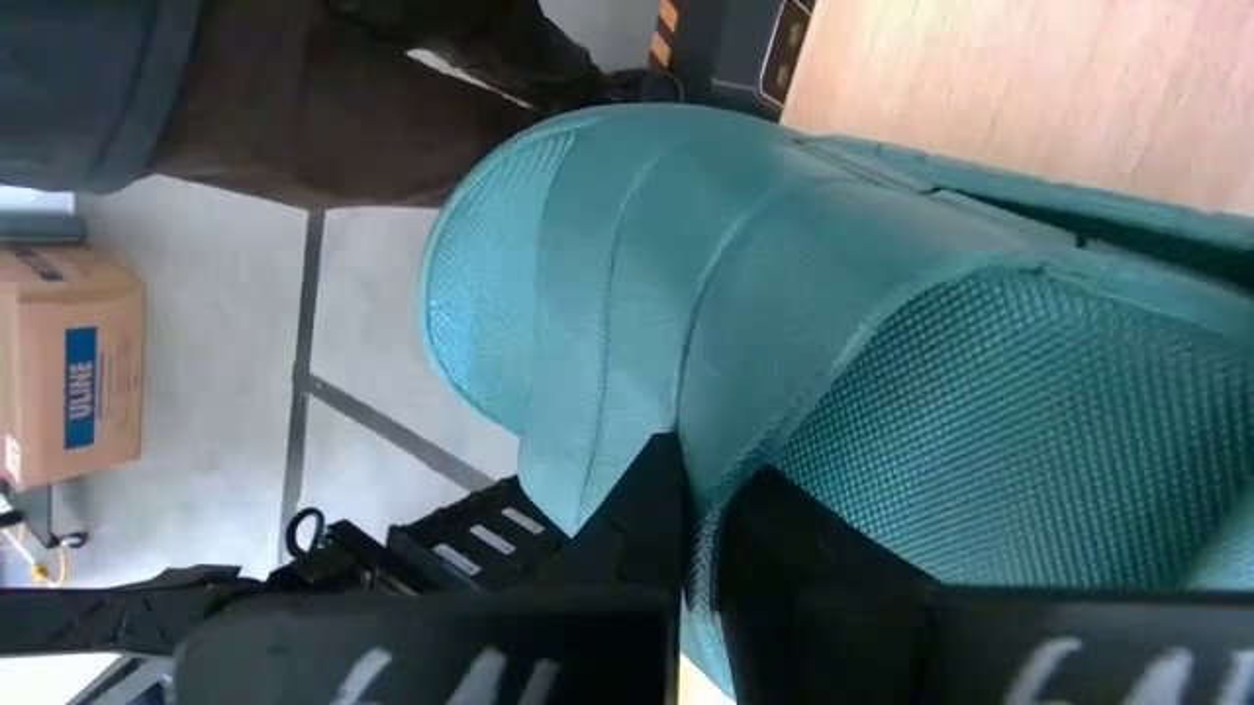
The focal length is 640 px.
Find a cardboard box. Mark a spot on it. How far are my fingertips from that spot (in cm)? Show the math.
Where the fingertips would meet: at (702, 463), depth ≈ 10.9 cm
Cardboard box: at (73, 378), depth ≈ 206.9 cm
Ahead = object depth - fingertip depth = 206.9 - 10.9 = 196.0 cm
Right of the fingertips ≈ -187.1 cm
Down from the fingertips ≈ 6.0 cm
Total distance = √(ahead² + right² + down²) = √(196.0² + (-187.1)² + 6.0²) = 271.0 cm
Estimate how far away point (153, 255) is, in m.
2.055
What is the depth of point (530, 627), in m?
0.035
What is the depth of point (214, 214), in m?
1.868
